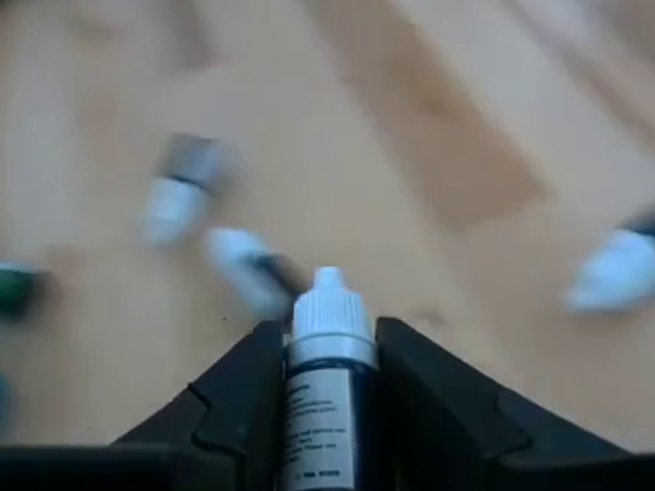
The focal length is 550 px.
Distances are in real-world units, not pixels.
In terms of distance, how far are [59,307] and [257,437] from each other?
171 millimetres

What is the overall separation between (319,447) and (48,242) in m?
0.196

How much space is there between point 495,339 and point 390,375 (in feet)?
0.271

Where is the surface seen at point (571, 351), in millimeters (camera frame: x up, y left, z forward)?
(-30, -68, 158)

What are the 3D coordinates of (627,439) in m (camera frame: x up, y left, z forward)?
(-0.049, -0.075, 0.142)

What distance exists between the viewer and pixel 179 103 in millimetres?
265

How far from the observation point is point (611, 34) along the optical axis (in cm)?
22.5

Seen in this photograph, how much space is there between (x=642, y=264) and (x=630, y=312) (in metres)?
0.018

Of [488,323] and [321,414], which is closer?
[321,414]

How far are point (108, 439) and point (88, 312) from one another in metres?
0.053

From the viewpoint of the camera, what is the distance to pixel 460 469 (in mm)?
68

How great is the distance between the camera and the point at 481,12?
9.90 inches

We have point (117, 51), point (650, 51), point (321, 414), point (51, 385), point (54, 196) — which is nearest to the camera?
point (321, 414)

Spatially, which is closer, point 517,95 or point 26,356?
point 26,356

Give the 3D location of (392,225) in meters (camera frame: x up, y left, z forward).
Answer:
(0.007, -0.022, 0.196)

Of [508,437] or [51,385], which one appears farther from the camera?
[51,385]

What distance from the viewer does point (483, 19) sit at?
0.816 ft

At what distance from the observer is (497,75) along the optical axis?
8.93 inches

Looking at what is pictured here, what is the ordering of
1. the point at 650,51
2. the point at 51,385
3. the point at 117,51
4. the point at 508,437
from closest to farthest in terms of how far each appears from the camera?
1. the point at 508,437
2. the point at 51,385
3. the point at 650,51
4. the point at 117,51

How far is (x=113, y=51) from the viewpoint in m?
0.308

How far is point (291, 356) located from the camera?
0.093 m

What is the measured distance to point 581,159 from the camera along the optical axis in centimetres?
19.5

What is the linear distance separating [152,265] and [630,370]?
162 mm
